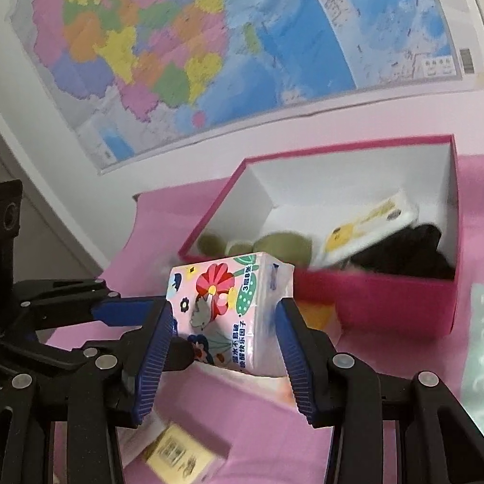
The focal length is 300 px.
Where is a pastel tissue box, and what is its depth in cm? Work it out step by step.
Pixel: (224, 302)
Edges: (223, 367), (232, 256)
Size in pixels = √((232 − 223)² + (367 − 256)²) = 111 px
Real size ≈ 4.9 cm
Depth = focal length × real size ÷ size in pixels = 300 × 4.9 ÷ 111 = 13.2 cm
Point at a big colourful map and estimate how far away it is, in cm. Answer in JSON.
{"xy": [165, 19], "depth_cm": 35.8}
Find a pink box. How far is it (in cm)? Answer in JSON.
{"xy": [309, 192], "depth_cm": 39.3}
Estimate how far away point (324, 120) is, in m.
0.355
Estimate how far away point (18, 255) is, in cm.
121.7
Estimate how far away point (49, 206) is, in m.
1.360
